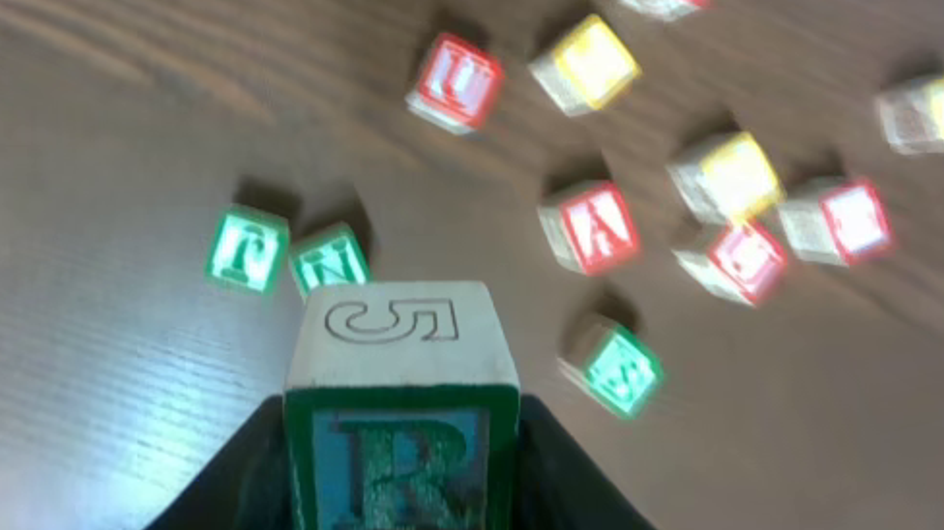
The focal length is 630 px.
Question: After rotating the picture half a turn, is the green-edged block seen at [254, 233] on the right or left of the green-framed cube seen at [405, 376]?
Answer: right

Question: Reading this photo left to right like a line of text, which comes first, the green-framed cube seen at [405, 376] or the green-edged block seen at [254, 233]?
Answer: the green-edged block

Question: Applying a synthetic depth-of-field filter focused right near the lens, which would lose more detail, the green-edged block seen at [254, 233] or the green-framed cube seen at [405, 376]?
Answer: the green-edged block

